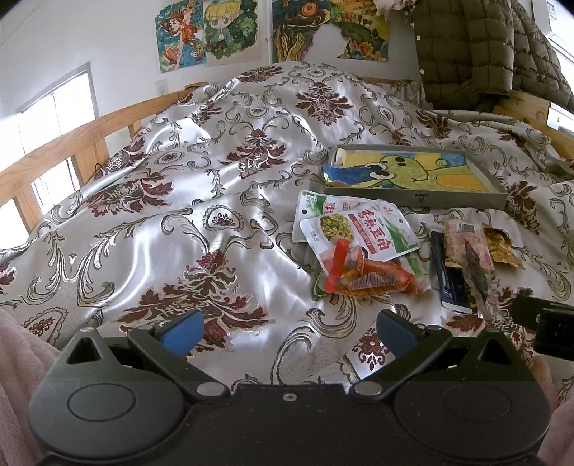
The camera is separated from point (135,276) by 28.6 centimetres.
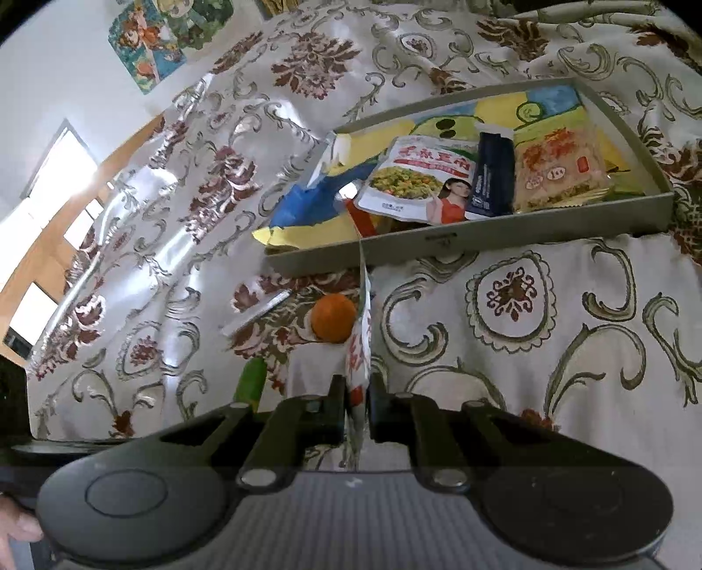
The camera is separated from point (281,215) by 33.1 centimetres.
